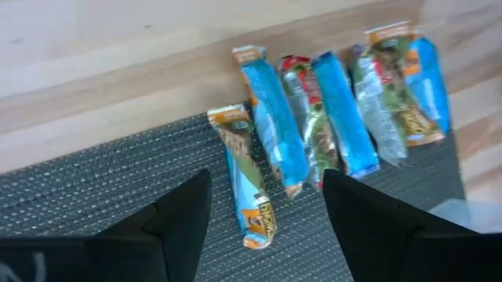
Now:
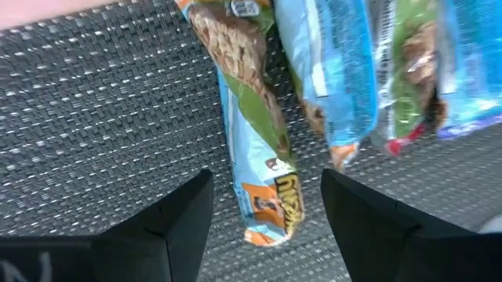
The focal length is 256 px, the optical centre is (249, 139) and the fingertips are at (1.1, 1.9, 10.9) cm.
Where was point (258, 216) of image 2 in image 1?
[250, 230]
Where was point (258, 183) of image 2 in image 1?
[249, 208]
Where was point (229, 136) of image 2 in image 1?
[233, 184]
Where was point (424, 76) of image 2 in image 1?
[330, 148]
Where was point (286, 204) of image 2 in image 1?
[265, 219]
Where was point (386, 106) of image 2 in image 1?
[313, 164]
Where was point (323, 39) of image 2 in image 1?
[277, 135]
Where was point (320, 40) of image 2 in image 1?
[276, 135]
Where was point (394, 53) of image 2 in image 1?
[312, 139]
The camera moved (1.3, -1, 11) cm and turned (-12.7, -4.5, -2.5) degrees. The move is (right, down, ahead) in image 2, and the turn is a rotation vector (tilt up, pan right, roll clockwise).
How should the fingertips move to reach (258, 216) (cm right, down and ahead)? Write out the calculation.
In image 1: (250, 230)
Lens distortion: small
Without the rotation = (250, 230) rotated by (12.7, 4.5, 2.5) degrees = (267, 170)
Disparity in y = 170 - 216 = -46 px
Pixels from centre = 170 - 139 = 31 px
Depth = (focal length * move down - pixels from centre * move ahead) / disparity = (256 * (-1) - 31 * 11) / (-46) = (-256 - 341) / (-46) = -597 / (-46) = 13.0 cm
Right of the camera = (x - centre x) * depth / focal length = (258 - 249) * 13.0 / 256 = 0.5 cm
Down from the camera = (y - centre y) * depth / focal length = (216 - 139) * 13.0 / 256 = 3.9 cm
From the fingertips = (right, down, depth) - fingertips = (0.5, 3.9, 13.0) - (1.1, 1.9, 10.9) = (-0.6, 2.0, 2.1) cm
Would closing now pinch that exact spot? no
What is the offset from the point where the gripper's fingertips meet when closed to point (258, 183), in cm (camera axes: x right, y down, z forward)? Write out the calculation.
In image 1: (249, 208)
Lens distortion: small
Without the rotation = (249, 208) rotated by (12.7, 4.5, 2.5) degrees = (267, 150)
Disparity in y = 150 - 183 = -33 px
Pixels from centre = 150 - 139 = 11 px
Depth = (focal length * move down - pixels from centre * move ahead) / disparity = (256 * (-1) - 11 * 11) / (-33) = (-256 - 121) / (-33) = -377 / (-33) = 11.4 cm
Right of the camera = (x - centre x) * depth / focal length = (258 - 249) * 11.4 / 256 = 0.4 cm
Down from the camera = (y - centre y) * depth / focal length = (183 - 139) * 11.4 / 256 = 2.0 cm
From the fingertips = (right, down, depth) - fingertips = (0.4, 2.0, 11.4) - (1.1, 1.9, 10.9) = (-0.7, 0.1, 0.5) cm
Would closing now pinch that exact spot? yes
